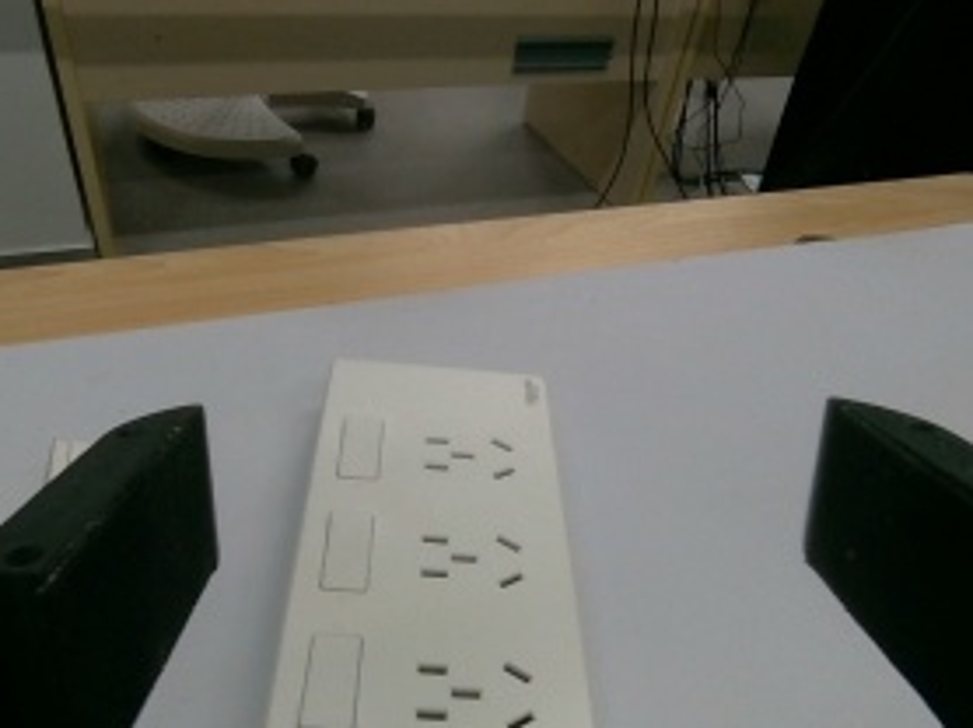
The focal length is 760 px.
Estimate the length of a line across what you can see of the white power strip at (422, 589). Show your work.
Real span ~ 8.4 cm
Opposite edges: (292, 589), (572, 589)
Apparent span = 572 - 292 = 280 px
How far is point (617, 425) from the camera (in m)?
0.325
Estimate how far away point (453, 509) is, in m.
0.249
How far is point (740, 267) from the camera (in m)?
0.433
